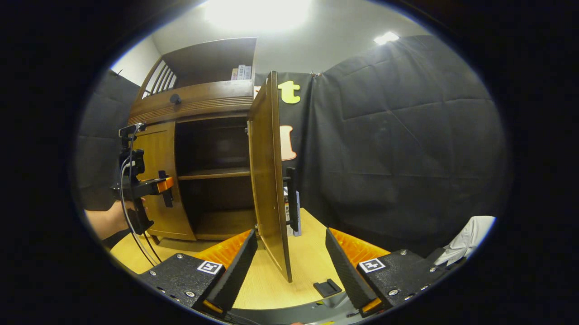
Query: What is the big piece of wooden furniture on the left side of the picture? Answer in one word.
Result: Cabinet
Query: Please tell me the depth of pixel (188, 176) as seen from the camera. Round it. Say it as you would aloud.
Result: Forty-one centimetres
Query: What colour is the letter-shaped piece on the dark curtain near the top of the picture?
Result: Yellow-green
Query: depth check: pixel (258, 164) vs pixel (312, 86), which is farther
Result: Pixel (312, 86)
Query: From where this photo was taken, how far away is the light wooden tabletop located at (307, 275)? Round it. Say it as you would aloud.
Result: Thirty-five centimetres
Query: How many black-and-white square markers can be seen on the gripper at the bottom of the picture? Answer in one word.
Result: Two
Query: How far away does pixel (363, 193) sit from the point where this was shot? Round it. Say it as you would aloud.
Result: Seventy-three centimetres
